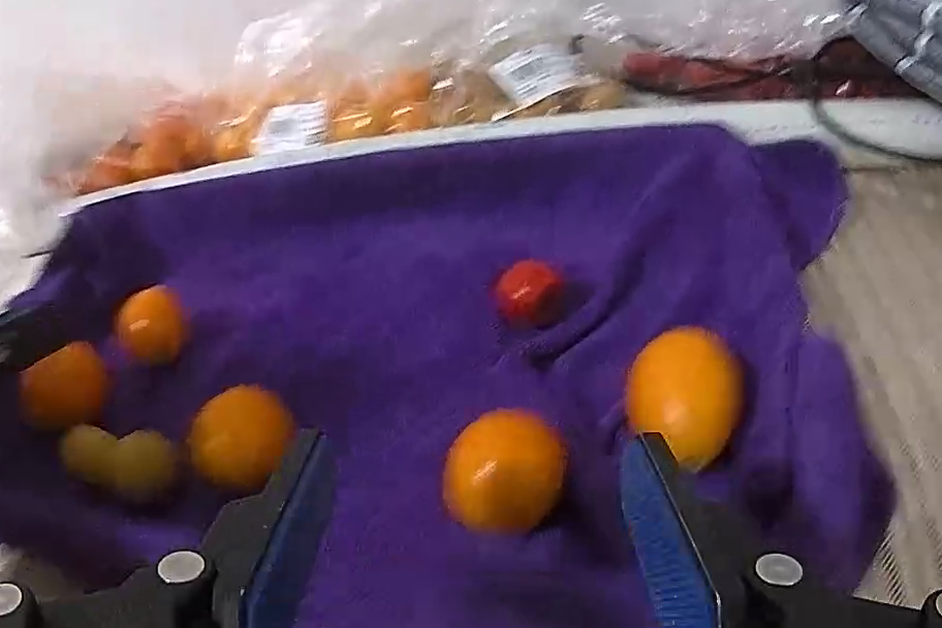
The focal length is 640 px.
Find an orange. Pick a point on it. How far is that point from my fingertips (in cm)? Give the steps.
Where the fingertips would meet: pixel (481, 458), depth ≈ 12.9 cm
Orange: pixel (506, 463), depth ≈ 15.9 cm
Ahead = object depth − fingertip depth = 15.9 − 12.9 = 3.0 cm
Right of the fingertips ≈ 0.7 cm
Down from the fingertips ≈ 1.0 cm
Distance = √(ahead² + right² + down²) = √(3.0² + 0.7² + 1.0²) = 3.2 cm
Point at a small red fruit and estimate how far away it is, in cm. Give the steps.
Location: (529, 290)
Edges: (495, 293), (562, 293)
Apparent span = 562 − 495 = 67 px
Actual span ≈ 2.4 cm
Depth = focal length × actual span / apparent span = 640 × 2.4 / 67 = 22.9 cm
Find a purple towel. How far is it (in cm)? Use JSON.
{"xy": [335, 285], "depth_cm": 27.8}
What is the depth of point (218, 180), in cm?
32.3
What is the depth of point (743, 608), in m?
0.068
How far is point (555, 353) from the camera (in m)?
0.216
